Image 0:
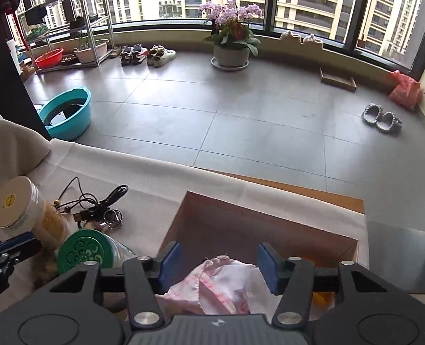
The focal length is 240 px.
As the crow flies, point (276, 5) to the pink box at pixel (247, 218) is 1.95 meters.
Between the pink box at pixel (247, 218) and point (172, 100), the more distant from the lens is point (172, 100).
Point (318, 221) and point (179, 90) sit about 1.36 meters from each other.
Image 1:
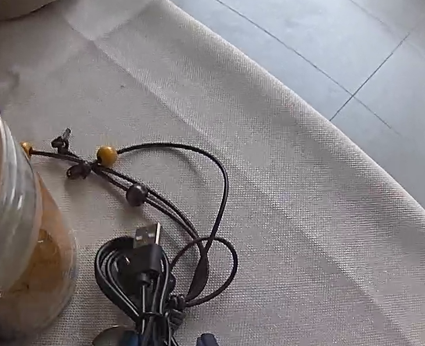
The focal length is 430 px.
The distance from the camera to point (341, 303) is 0.20 meters.
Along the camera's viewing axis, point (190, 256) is 0.20 meters out.
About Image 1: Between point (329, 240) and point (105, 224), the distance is 0.11 meters.
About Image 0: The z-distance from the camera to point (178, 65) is 1.72 meters.
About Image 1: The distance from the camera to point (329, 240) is 0.21 meters.
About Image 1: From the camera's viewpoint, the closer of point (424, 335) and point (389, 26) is point (424, 335).
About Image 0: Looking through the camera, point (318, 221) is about 0.30 meters away.
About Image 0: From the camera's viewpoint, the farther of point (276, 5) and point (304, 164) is point (276, 5).
